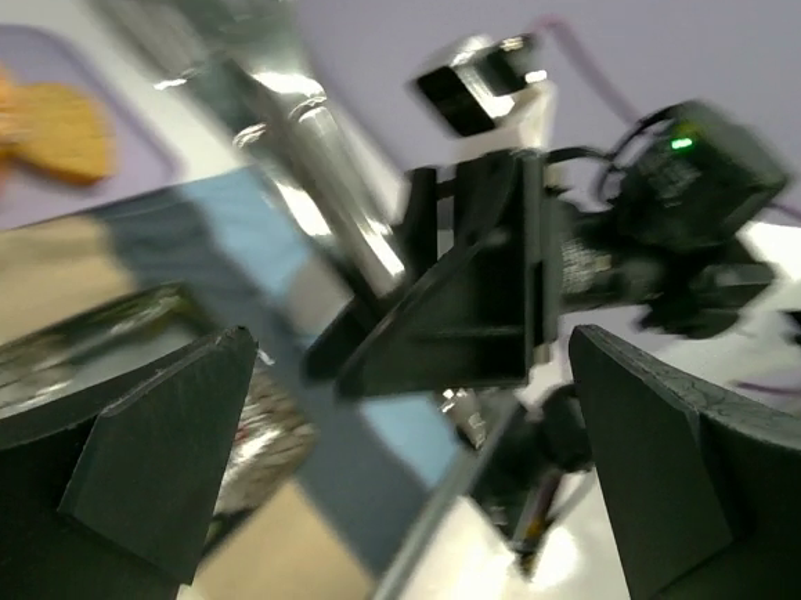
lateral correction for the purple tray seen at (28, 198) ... Left: 32.6 cm.
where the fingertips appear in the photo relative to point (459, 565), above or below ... Above.
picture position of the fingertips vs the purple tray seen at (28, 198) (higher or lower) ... Lower.
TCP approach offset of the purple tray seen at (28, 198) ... 24.9 cm.
